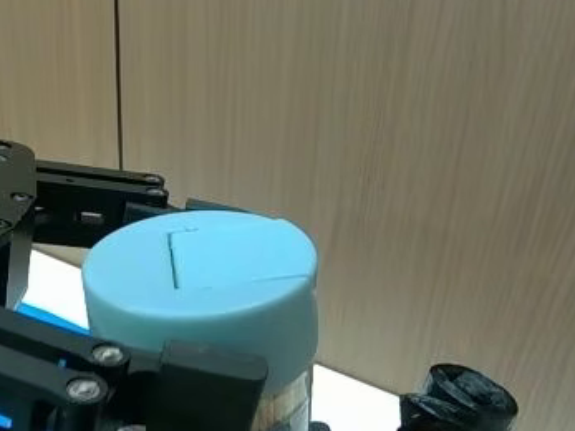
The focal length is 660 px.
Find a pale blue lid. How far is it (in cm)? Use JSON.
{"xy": [222, 279], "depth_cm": 11.6}
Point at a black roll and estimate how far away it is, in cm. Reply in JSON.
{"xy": [454, 428], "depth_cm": 32.8}
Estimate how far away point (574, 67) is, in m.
0.42
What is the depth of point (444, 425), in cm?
33.0
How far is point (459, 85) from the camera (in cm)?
46.2
